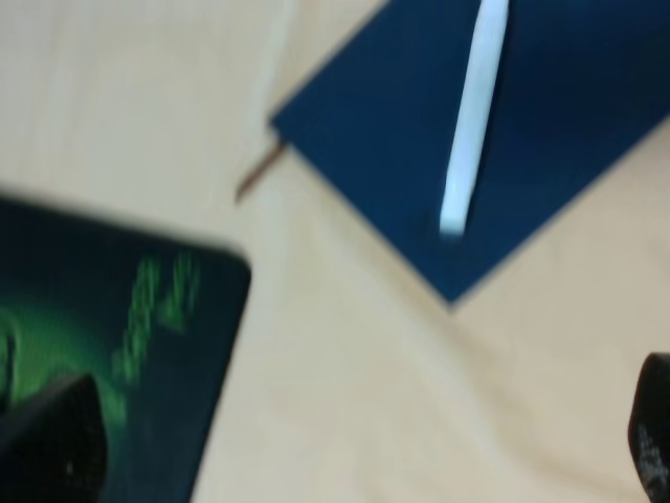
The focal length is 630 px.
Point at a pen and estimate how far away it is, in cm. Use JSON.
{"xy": [473, 115], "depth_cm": 34.8}
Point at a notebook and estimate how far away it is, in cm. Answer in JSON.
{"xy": [587, 126], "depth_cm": 34.9}
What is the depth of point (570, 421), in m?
0.368
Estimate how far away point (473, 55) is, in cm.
34.8
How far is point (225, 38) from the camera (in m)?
0.386
